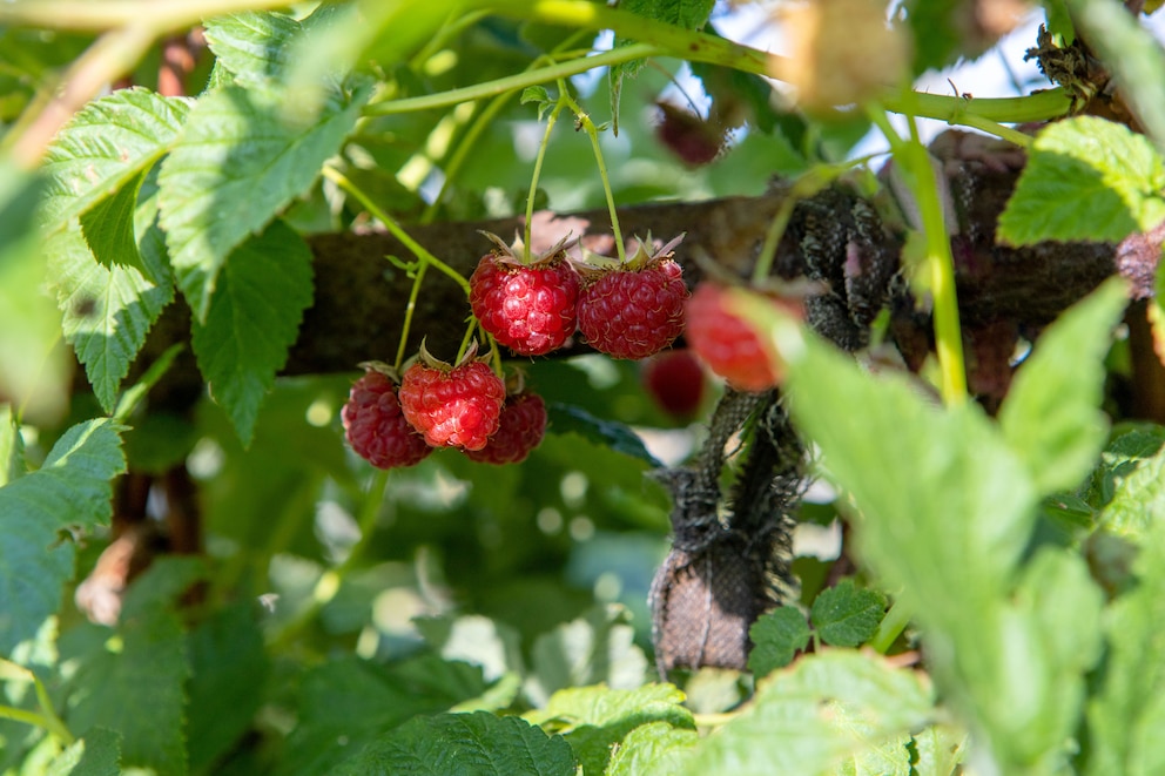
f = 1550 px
Compute the depth of the raspberry cluster at (x=543, y=328) in camera coordinates. (Unit: inches) Tell me briefly.
Close to 11.3 inches.
Determine the additional camera distance of the surface at (x=705, y=550) over the green stem at (x=934, y=256). (Unit: inches) Tell me briefly.
by 4.2 inches
Tell me if the ripe red raspberry at (x=634, y=305) is nearer to the camera than 20 inches.
yes
At what distance from the camera does the brown branch appear, in inches? Tell me briefly.
Approximately 12.8 inches.
At what distance from the camera does the surface at (x=954, y=588) appear, in inches? Tell me briefly.
7.6 inches or so.
Could you estimate how far the surface at (x=267, y=101) is from the camera, in inches? Tell me briefly.
Somewhere near 10.1 inches.
Judging from the image, how far is the ripe red raspberry at (x=634, y=305) from the green stem at (x=934, y=256), in inches? Tell me briefly.
About 2.6 inches, straight-line.
Would you say the surface at (x=1016, y=436) lies more than 5 inches from where the camera is?
yes
